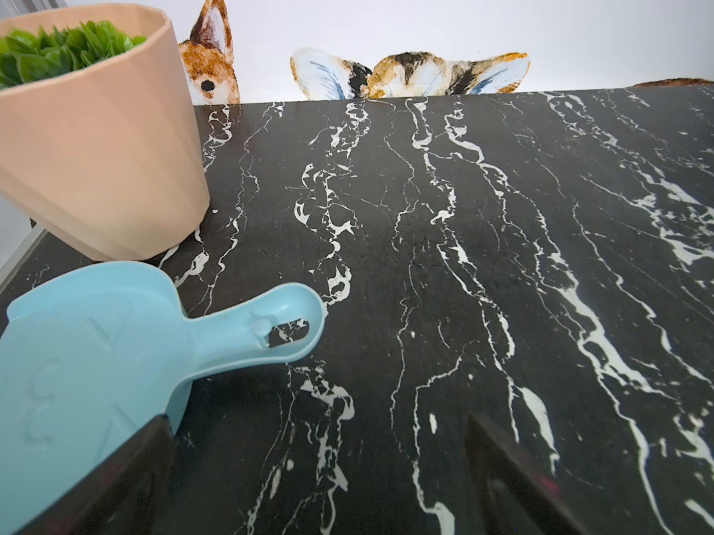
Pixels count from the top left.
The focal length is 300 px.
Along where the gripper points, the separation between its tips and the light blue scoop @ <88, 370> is 5.7 centimetres.
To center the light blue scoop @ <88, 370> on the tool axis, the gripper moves 12.6 centimetres left and 3.4 centimetres down.
